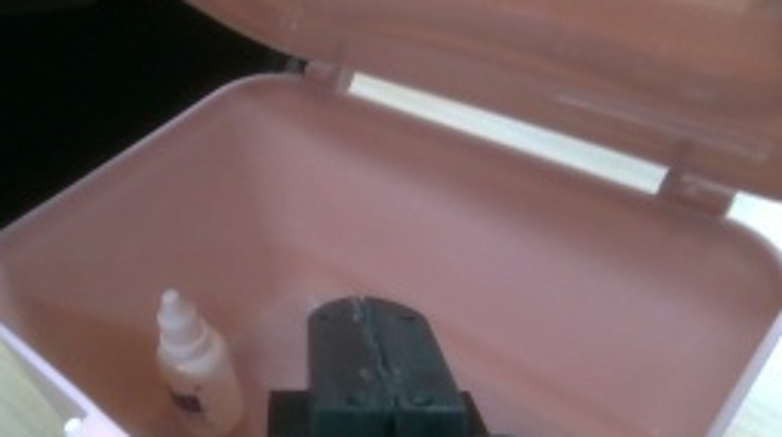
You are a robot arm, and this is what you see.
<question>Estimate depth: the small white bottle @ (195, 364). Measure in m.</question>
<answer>0.276 m</answer>
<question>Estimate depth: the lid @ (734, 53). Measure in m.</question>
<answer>0.174 m</answer>
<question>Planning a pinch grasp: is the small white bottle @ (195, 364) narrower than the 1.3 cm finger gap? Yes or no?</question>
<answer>No</answer>
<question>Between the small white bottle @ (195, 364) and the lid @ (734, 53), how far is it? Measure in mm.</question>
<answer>208 mm</answer>
